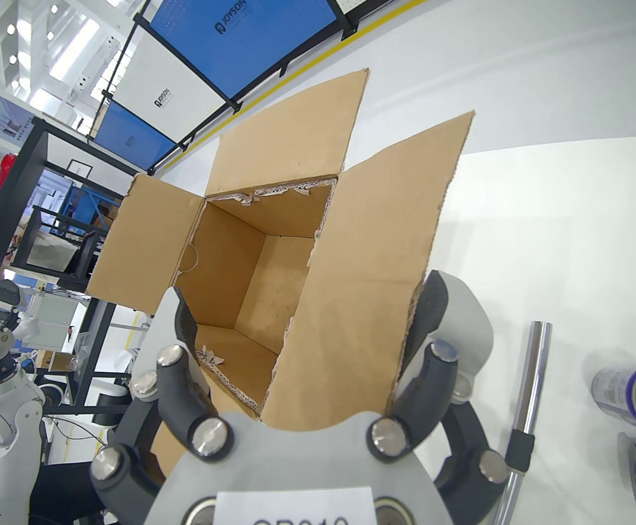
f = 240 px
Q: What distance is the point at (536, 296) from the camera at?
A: 23.0 centimeters
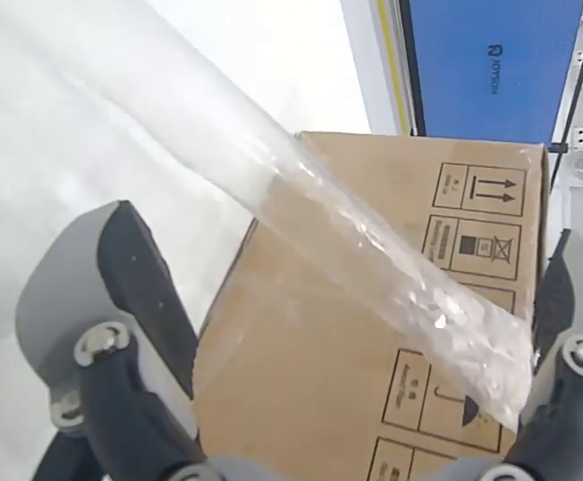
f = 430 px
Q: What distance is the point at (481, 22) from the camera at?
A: 219.3 centimeters
